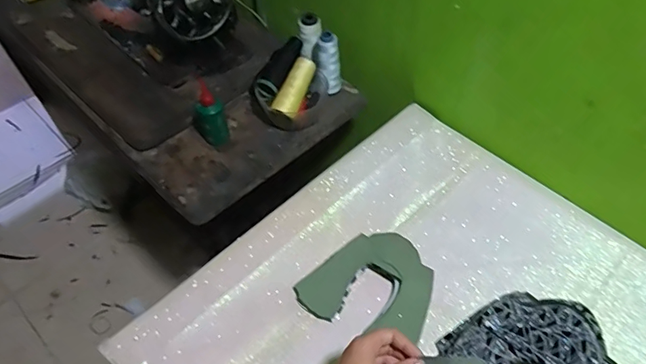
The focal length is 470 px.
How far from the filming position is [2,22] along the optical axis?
3.432 ft

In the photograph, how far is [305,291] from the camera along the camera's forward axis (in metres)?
0.635

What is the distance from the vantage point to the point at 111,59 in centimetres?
93.0

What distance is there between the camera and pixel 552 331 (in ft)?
1.634

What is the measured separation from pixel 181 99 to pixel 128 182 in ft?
2.790

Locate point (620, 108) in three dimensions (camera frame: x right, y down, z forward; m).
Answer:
(0.365, -0.090, 0.561)

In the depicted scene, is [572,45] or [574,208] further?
[574,208]

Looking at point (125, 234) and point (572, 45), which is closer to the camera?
point (572, 45)

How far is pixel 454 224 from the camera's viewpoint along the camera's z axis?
69.9 centimetres

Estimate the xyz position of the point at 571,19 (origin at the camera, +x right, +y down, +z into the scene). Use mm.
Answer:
(299, -194, 558)

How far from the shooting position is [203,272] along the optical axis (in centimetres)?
65.6

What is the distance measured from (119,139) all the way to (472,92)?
0.583m

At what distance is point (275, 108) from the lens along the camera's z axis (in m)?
0.809

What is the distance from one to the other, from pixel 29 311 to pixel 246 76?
41.61 inches

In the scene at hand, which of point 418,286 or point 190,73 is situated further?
point 190,73

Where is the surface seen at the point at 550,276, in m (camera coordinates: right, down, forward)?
(0.317, 0.132, 0.636)

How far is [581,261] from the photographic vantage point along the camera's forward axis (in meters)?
0.644

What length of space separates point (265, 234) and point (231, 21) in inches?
17.40

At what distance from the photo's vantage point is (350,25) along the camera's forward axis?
87.3cm

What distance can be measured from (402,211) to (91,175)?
4.170 feet

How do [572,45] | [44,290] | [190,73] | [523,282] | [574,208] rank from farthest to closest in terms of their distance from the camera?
[44,290], [190,73], [574,208], [523,282], [572,45]

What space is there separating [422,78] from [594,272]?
0.405 meters

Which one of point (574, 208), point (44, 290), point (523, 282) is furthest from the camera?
point (44, 290)
